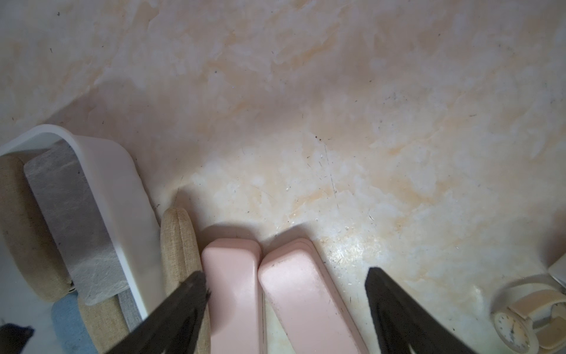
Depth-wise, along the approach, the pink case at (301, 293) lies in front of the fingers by 8 cm.
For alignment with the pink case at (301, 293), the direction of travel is right.
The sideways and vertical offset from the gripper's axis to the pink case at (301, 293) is 2 cm right and 12 cm down.
